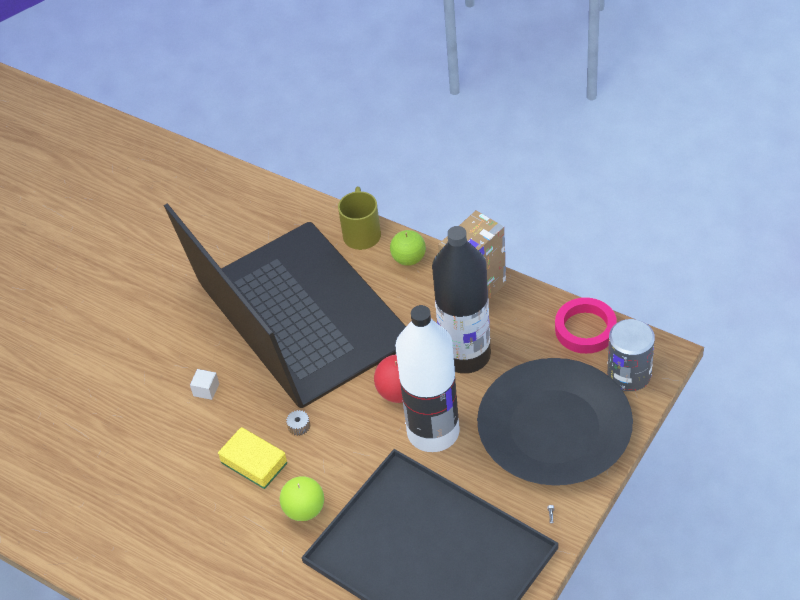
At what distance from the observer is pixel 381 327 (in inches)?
101.19

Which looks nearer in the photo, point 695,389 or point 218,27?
point 695,389

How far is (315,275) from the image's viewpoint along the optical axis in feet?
8.726

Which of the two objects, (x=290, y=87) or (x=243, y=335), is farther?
(x=290, y=87)

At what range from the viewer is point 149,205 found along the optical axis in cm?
282.4

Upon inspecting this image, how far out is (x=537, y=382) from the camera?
247.1 centimetres

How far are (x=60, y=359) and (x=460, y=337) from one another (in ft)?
2.379

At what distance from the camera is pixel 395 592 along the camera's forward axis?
7.370 ft

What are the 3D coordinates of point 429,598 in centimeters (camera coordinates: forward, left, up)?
(223.5, -4.5, -45.7)

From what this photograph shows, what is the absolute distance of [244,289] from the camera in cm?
265.0

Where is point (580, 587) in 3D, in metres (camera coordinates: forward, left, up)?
(3.076, -0.380, -0.605)

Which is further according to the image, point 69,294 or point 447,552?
point 69,294

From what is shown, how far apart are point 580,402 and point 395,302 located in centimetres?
39.4

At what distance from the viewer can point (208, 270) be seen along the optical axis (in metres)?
2.481

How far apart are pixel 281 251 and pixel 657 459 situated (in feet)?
3.507

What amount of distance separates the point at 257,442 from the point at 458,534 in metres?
0.370

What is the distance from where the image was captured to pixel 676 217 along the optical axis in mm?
3719

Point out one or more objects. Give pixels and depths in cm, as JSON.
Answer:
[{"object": "block", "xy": [204, 384], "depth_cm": 249.1}, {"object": "bottle", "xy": [428, 382], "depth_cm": 226.0}]
